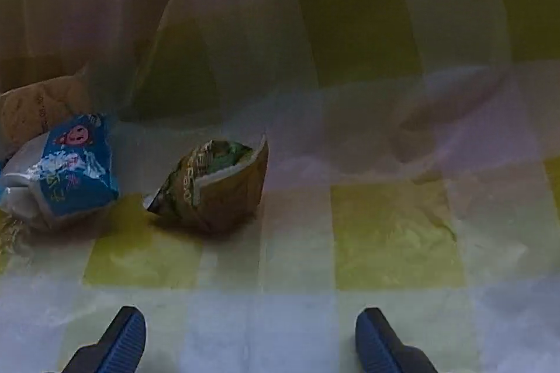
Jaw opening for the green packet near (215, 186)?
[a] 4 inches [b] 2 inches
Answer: [b] 2 inches
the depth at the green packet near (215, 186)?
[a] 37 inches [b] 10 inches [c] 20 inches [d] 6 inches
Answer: [d] 6 inches
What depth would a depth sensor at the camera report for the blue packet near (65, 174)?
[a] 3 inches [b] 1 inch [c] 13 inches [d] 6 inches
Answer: [d] 6 inches
